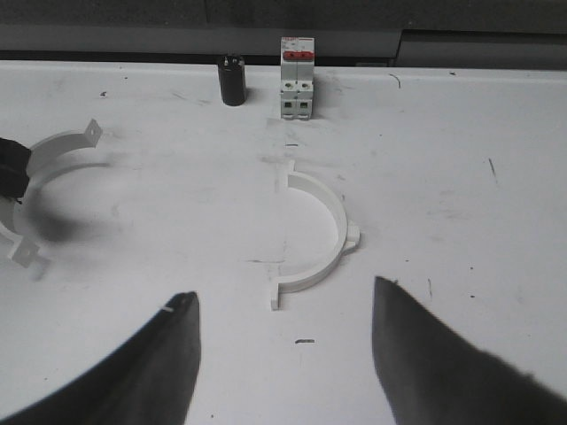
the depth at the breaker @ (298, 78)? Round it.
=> 47 centimetres
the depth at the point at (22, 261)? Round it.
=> 36 centimetres
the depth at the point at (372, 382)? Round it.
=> 33 centimetres
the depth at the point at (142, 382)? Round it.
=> 7 centimetres
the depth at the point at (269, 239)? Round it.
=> 41 centimetres
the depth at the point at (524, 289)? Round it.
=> 38 centimetres
